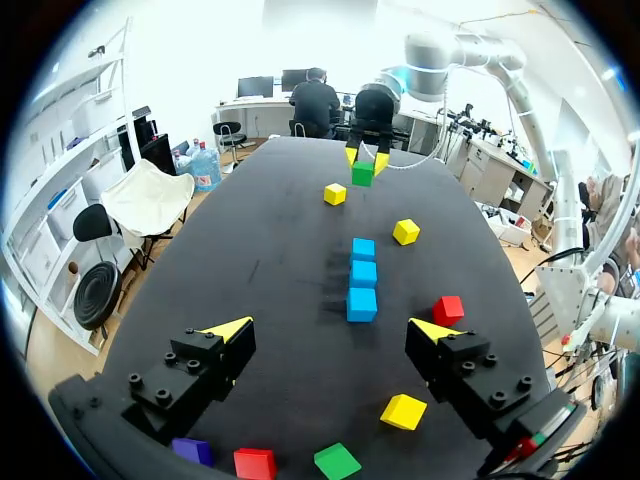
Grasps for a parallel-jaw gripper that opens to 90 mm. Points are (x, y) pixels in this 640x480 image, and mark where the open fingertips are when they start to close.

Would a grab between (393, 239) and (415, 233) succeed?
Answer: Yes

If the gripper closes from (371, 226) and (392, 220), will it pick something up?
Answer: No

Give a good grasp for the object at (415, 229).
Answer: [[389, 227], [412, 248]]

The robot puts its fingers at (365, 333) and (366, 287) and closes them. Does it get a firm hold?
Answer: Yes

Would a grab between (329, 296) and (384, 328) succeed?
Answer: Yes

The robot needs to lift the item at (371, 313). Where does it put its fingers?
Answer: [[338, 308], [379, 309]]

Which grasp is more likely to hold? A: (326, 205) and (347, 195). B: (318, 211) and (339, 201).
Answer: A

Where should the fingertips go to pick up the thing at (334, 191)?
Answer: [[321, 192], [347, 204]]

